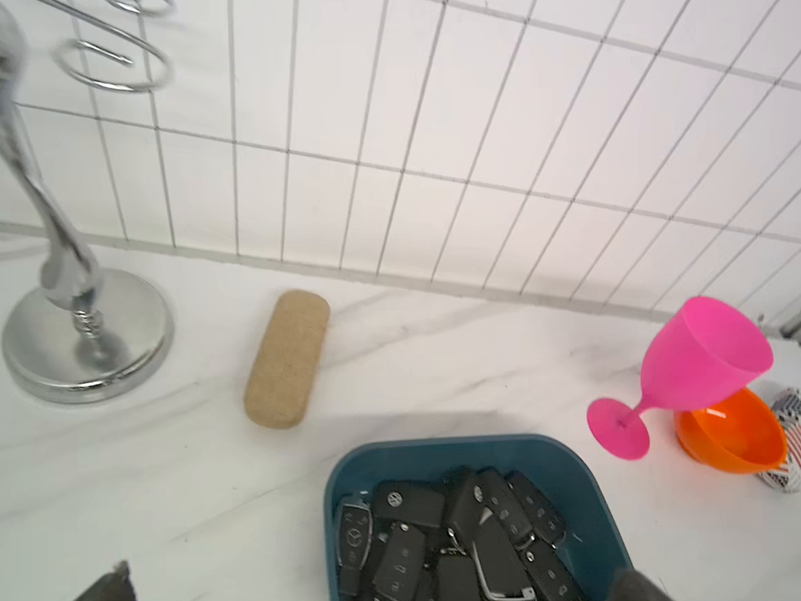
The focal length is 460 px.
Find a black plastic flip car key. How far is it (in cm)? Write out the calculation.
Position in the image: (409, 503)
Edge pixels: (375, 497), (443, 510)
Size in the image = sqrt((443 - 375)^2 + (510 - 497)^2) = 69 px
Physical size: about 6.0 cm
Distance from the camera = focal length * physical size / size in the image = 460 * 6.0 / 69 = 40.0 cm
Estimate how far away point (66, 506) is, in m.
0.369
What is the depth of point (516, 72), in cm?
44.5
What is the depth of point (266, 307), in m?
0.524
